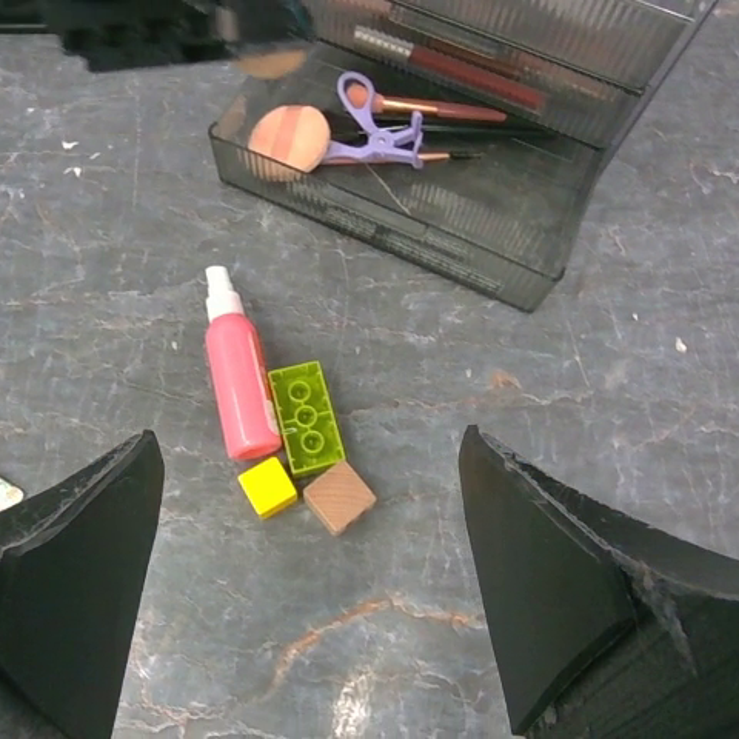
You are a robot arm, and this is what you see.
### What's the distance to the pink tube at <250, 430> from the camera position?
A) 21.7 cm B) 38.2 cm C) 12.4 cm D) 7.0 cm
B)

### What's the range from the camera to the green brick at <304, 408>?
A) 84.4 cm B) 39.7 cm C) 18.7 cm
B)

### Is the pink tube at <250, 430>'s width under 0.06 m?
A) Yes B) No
A)

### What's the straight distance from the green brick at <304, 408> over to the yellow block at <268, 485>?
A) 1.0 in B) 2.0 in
B)

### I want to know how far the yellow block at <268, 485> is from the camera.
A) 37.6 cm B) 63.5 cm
A)

